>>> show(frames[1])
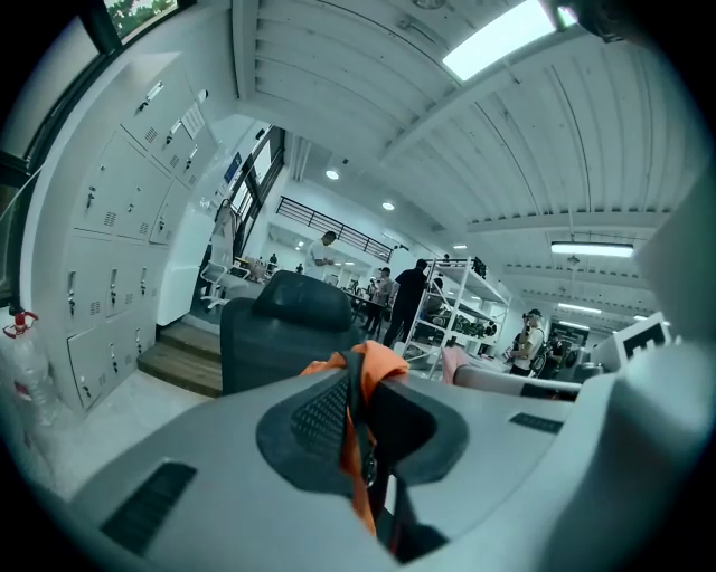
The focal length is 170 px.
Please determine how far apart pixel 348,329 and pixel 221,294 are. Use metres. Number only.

2.09

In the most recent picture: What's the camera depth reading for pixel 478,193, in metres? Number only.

1.82

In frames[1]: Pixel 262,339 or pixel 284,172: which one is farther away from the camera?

pixel 284,172

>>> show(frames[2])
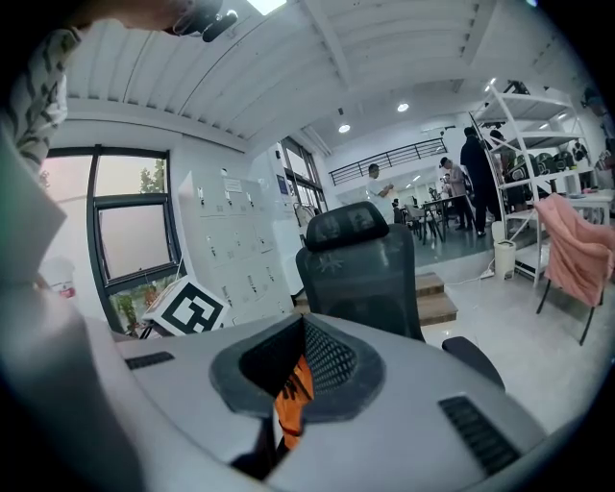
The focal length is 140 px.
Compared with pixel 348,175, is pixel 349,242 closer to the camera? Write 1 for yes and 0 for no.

1

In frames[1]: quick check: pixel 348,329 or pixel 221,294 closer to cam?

pixel 348,329

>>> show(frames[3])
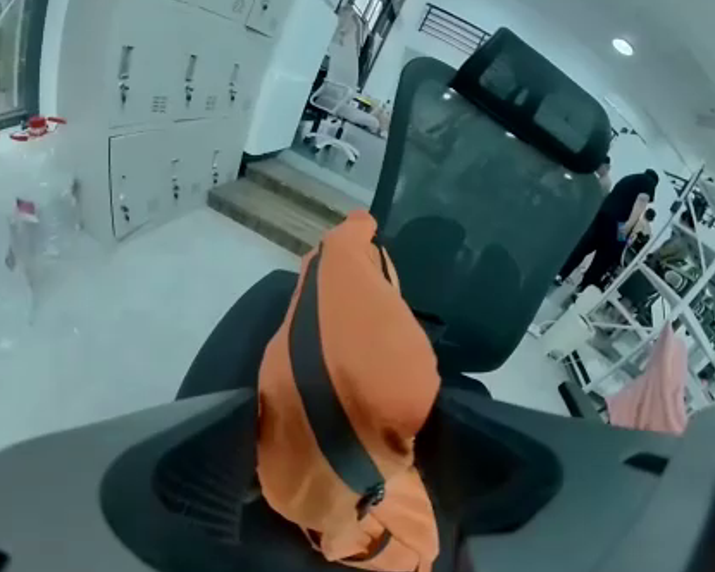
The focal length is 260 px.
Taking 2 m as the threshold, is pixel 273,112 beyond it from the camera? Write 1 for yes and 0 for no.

0

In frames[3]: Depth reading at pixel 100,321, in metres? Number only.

0.65

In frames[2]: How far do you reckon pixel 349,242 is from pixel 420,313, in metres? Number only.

1.09

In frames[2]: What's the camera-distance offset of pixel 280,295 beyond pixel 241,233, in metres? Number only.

0.28

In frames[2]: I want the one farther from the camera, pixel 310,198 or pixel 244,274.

pixel 310,198

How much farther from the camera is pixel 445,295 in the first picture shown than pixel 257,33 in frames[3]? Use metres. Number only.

1.28

